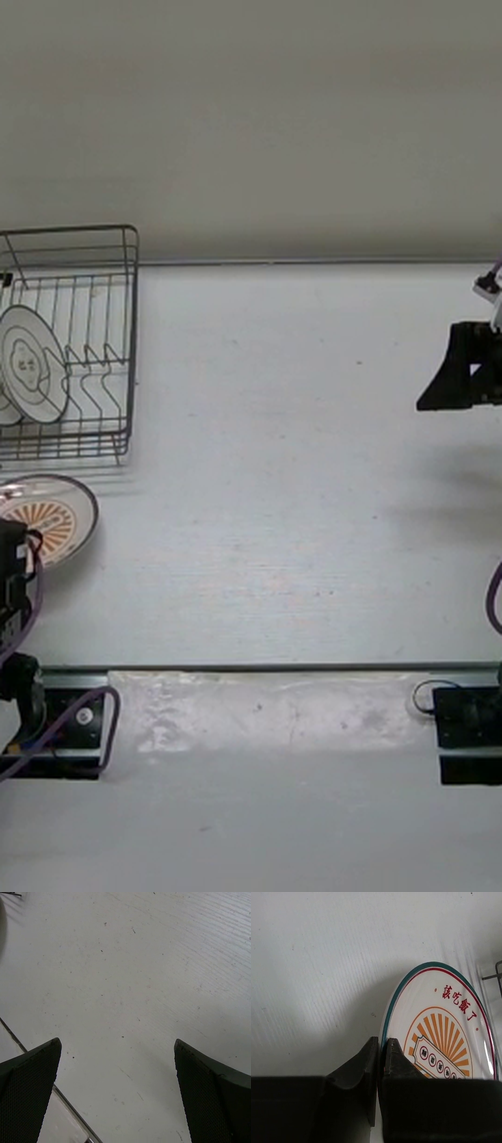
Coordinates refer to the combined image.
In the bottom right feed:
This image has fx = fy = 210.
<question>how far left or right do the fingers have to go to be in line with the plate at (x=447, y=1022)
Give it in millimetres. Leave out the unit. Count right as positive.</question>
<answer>63</answer>
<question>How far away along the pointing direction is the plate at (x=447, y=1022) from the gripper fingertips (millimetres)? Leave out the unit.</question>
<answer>50</answer>
